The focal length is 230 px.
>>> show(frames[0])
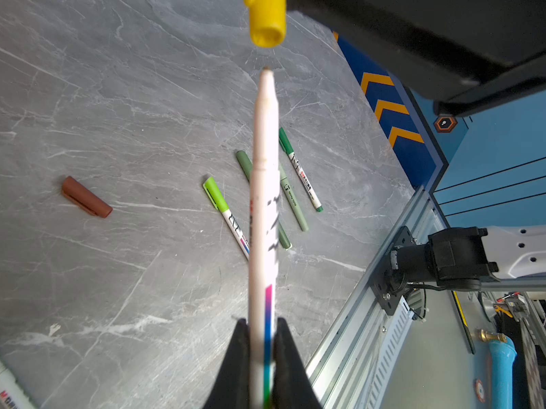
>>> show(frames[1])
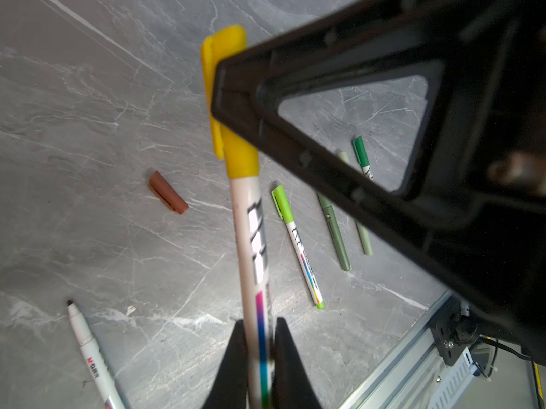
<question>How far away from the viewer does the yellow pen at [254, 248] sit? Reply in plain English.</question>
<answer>The camera sees the yellow pen at [254, 248] at a depth of 0.077 metres.</answer>
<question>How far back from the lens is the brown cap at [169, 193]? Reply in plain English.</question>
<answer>The depth of the brown cap at [169, 193] is 0.204 metres.</answer>
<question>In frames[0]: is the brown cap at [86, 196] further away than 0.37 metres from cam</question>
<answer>nope</answer>
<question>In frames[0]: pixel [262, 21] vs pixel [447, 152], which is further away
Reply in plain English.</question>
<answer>For pixel [262, 21] versus pixel [447, 152], the deeper object is pixel [447, 152].</answer>
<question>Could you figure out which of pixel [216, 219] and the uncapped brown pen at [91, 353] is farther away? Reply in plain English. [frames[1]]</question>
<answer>Comparing how far pixel [216, 219] and the uncapped brown pen at [91, 353] are from the camera, the farther is pixel [216, 219].</answer>
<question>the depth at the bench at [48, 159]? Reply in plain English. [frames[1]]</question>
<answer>From the lens, the bench at [48, 159] is about 0.174 metres away.</answer>
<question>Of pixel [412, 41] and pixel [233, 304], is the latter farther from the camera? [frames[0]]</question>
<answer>yep</answer>
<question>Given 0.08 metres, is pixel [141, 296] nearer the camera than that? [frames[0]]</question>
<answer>nope</answer>
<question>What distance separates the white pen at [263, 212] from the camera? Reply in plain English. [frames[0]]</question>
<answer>The distance from the camera to the white pen at [263, 212] comes out to 0.078 metres.</answer>
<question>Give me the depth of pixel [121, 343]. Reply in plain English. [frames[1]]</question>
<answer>Along the camera's viewing axis, pixel [121, 343] is 0.182 metres out.</answer>
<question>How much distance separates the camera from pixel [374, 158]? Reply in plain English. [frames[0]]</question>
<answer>Pixel [374, 158] sits 0.549 metres from the camera.</answer>
